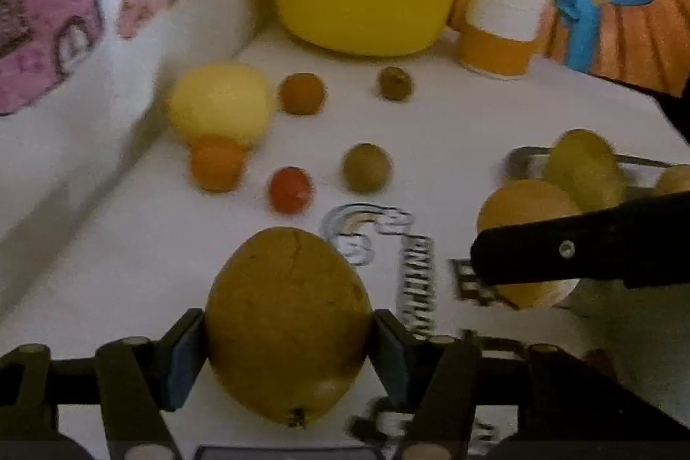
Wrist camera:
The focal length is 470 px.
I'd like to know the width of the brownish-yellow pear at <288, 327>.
Best guess: 5.3 centimetres.
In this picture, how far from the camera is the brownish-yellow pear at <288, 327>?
Roughly 12.6 centimetres from the viewpoint.
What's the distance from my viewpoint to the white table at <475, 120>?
Looks like 35.2 centimetres.
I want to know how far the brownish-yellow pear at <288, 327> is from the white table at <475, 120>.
About 28.9 centimetres, straight-line.
